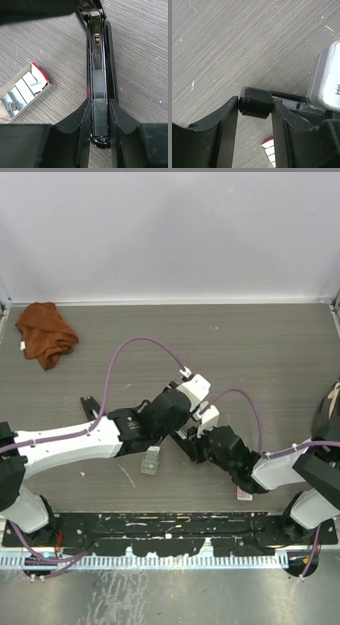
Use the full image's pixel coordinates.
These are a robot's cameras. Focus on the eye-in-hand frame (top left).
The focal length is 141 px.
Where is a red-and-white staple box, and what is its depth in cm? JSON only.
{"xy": [20, 91], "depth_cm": 17.7}
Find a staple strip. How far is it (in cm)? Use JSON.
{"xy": [100, 116], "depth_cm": 13.0}
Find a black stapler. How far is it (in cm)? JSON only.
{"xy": [99, 50], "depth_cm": 14.5}
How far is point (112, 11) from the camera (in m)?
0.191
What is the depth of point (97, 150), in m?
0.151
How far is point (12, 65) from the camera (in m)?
0.196
